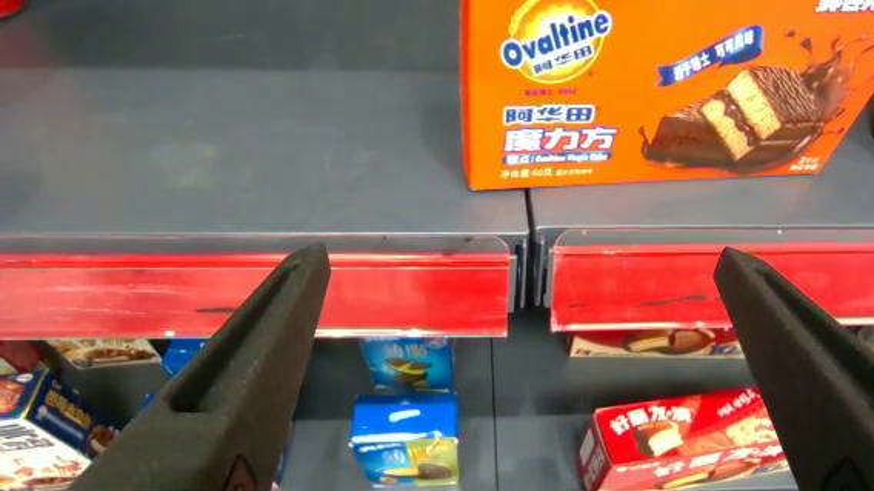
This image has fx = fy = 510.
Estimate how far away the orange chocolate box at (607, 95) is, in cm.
21.9
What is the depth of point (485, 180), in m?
0.234
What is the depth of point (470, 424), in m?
0.579
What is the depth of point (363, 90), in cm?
29.2
